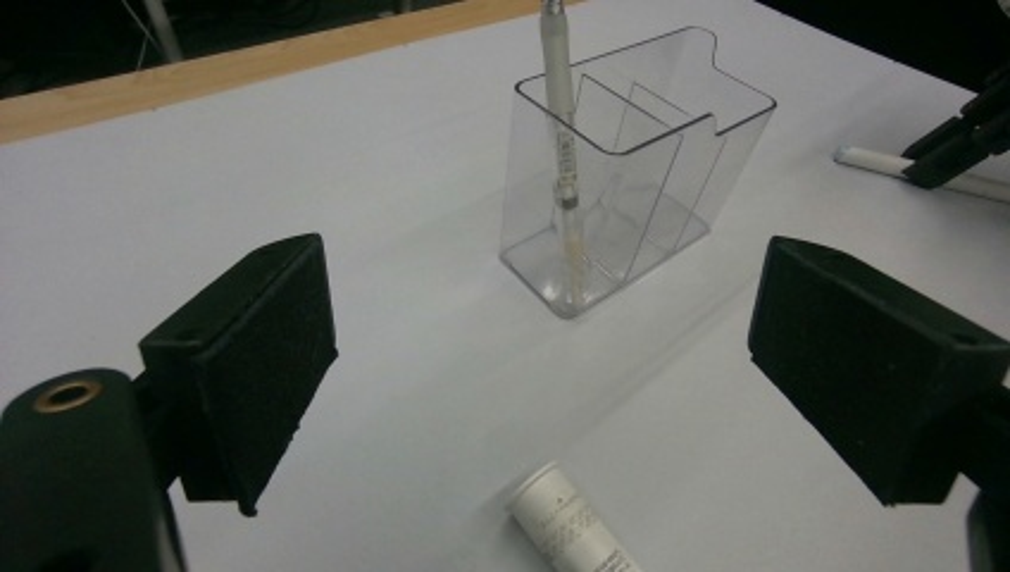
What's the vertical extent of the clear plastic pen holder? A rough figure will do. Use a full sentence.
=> The clear plastic pen holder rises 10 centimetres from the table.
